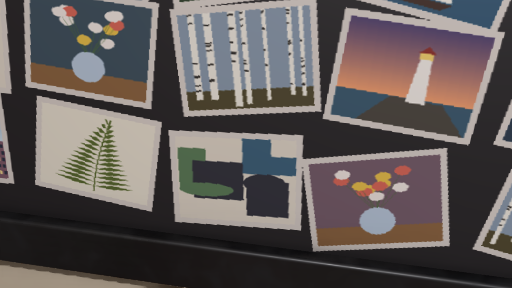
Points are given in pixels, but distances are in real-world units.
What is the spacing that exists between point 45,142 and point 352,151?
0.834 ft

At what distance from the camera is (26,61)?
366 mm

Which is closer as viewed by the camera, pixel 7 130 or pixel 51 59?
pixel 51 59

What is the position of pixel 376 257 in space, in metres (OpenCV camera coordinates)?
(0.098, 0.092, 0.372)

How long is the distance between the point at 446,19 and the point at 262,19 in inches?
4.95

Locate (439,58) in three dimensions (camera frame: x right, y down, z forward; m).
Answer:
(0.128, -0.059, 0.318)

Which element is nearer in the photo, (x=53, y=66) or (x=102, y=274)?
(x=53, y=66)

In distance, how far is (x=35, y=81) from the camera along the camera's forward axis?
1.215 ft

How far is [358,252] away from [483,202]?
0.336 feet

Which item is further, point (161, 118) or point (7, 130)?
point (7, 130)

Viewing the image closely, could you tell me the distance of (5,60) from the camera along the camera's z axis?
36.9 cm

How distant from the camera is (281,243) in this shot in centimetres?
38.1

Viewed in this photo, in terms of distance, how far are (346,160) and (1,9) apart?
0.292 m

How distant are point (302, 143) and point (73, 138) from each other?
0.624 feet

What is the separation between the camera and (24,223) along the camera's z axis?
399 millimetres

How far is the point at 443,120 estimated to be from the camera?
0.331 meters

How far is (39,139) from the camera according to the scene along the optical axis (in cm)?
38.6

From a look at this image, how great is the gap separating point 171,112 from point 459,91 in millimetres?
214

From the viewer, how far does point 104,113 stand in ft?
1.213

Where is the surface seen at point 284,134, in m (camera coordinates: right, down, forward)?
(0.022, -0.007, 0.352)

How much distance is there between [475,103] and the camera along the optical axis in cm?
32.4
